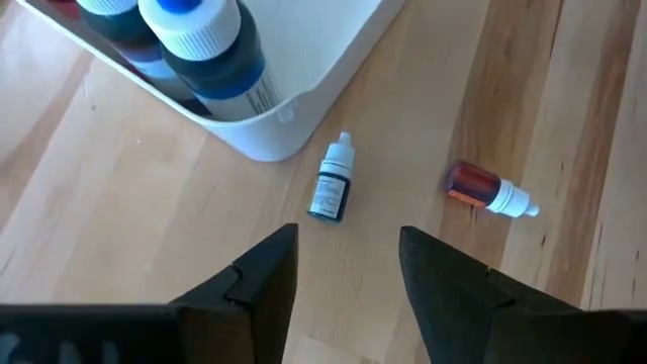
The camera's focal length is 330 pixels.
If only the right half of the picture were kept, would the white cap at (194,25) be cropped out?

Yes.

To increase the gap between the white cap at (194,25) and the bottle at (477,187) by moving only the white cap at (194,25), do I sweep it left or right in the image?

Left.

